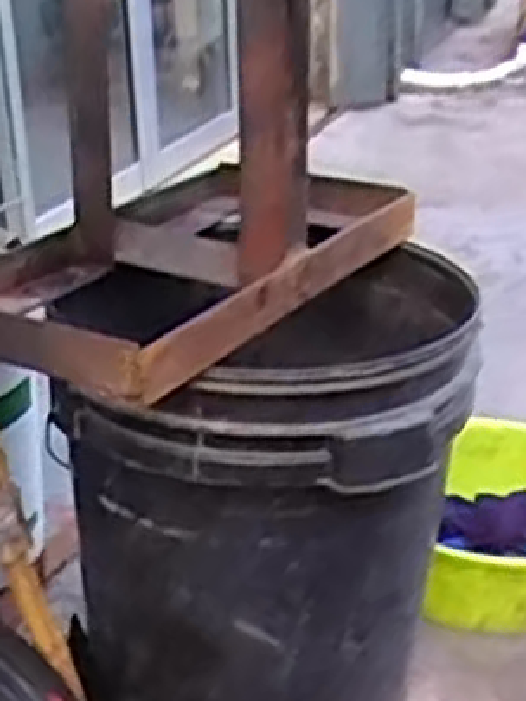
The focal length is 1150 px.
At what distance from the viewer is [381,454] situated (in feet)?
2.69

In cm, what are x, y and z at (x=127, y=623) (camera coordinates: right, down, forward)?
(-11.3, 22.8, 93.4)

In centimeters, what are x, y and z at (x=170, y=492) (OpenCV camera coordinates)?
(-6.9, 10.6, 85.3)

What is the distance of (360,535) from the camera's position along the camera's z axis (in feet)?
2.86

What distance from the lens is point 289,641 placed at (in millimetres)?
903

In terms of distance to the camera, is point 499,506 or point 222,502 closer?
point 222,502

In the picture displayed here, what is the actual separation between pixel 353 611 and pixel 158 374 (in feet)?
0.98

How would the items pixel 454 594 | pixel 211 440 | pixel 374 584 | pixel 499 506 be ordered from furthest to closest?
pixel 499 506 → pixel 454 594 → pixel 374 584 → pixel 211 440

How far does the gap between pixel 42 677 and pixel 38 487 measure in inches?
14.72

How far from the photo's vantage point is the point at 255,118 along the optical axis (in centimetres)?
83.9

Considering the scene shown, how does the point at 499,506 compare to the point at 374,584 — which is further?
the point at 499,506

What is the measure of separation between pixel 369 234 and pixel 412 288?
0.10 m

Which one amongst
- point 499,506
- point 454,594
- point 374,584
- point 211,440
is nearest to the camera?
point 211,440

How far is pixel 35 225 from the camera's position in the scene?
7.410 ft

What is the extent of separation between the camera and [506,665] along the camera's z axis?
1.19 m

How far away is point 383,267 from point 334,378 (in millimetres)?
262

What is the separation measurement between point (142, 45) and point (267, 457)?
2.13 meters

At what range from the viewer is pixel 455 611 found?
1224 millimetres

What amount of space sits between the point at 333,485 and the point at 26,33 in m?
1.51

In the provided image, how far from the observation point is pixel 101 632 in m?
1.00

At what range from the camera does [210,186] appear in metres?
1.13

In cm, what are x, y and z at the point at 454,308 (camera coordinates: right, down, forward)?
(16.8, -3.4, 104.9)
